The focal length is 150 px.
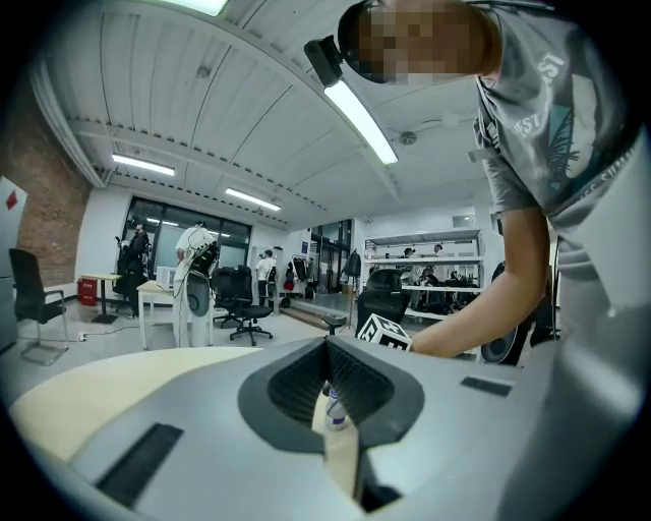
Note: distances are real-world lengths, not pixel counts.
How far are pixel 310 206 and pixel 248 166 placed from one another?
6.288 feet

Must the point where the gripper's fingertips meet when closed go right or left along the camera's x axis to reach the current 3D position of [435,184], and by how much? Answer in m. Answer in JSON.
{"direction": "right", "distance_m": 2.169}

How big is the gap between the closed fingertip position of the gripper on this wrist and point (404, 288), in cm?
263.1

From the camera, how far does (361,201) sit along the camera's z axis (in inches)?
145.66

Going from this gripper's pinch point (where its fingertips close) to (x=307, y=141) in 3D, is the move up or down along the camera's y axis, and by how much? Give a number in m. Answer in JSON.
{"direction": "up", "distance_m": 1.757}

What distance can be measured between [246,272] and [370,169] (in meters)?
2.87

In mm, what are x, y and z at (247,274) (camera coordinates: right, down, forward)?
(-1418, 270, 2612)

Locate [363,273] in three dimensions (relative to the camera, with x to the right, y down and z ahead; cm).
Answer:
(72.1, 26.3, 286.5)

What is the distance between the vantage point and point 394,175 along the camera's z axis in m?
2.48

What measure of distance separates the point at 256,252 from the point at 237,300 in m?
2.74

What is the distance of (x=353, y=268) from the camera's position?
10.059ft

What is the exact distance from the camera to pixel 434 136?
1.45 m

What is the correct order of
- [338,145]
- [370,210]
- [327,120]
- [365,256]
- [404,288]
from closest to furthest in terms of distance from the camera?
[327,120] < [338,145] < [404,288] < [365,256] < [370,210]

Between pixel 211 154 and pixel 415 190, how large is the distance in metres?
4.00

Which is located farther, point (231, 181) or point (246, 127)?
point (231, 181)

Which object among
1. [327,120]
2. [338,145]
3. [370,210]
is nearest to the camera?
[327,120]

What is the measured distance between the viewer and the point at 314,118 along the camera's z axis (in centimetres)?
149.5

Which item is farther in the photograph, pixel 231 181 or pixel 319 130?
pixel 231 181

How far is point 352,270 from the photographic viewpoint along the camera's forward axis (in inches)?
120.61

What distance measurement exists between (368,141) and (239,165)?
230.8 cm

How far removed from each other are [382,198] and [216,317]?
4554 mm

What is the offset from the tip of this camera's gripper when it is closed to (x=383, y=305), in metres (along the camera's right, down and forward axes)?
(0.423, 0.290, 0.961)

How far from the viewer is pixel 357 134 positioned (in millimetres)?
1586

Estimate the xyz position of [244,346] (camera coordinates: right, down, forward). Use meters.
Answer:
(-1.209, 1.302, 1.960)

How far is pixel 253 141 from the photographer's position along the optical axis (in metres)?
1.84

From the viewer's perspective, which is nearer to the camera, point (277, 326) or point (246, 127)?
point (246, 127)

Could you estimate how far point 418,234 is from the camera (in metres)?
2.32
